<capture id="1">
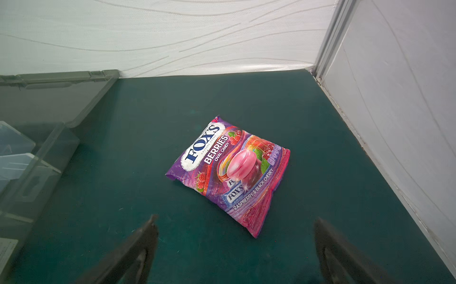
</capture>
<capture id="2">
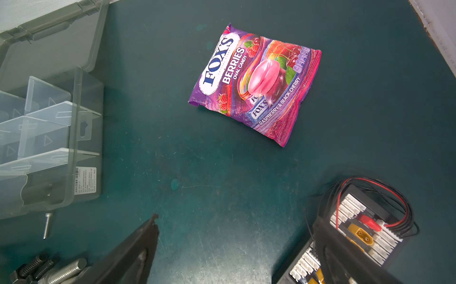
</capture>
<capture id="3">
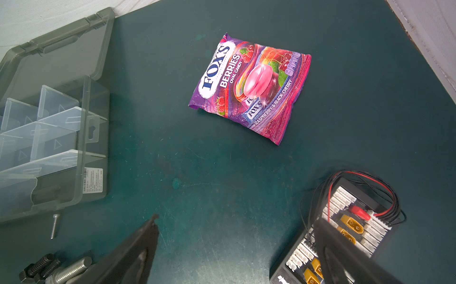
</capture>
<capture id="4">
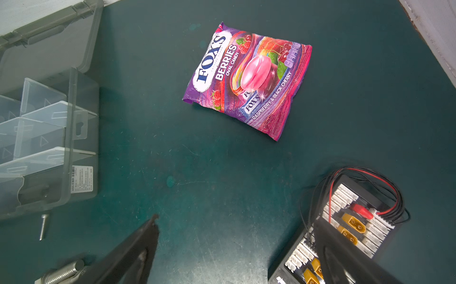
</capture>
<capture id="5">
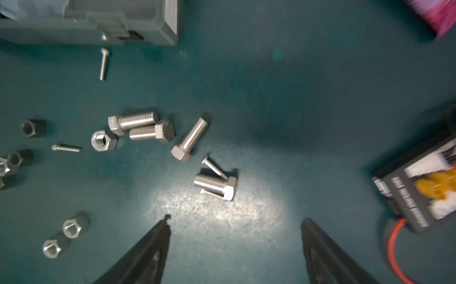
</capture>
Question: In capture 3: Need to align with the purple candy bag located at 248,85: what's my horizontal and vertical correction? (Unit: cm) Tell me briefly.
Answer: It needs 2.2 centimetres to the right and 4.7 centimetres up.

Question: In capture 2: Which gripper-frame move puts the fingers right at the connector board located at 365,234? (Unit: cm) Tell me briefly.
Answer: Travel 13.2 centimetres to the right, 6.7 centimetres down and 4.0 centimetres forward.

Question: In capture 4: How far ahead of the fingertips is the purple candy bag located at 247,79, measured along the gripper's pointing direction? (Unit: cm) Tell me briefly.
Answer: Roughly 16.2 centimetres.

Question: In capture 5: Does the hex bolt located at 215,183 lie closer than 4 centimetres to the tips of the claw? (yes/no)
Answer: no

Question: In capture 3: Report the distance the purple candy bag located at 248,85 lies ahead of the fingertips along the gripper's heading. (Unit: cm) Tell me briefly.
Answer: 17.1 centimetres.

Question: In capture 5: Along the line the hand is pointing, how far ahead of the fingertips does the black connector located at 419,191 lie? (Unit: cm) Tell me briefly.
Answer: About 5.8 centimetres, forward only.

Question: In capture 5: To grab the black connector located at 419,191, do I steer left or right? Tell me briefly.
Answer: Confirmed: right.

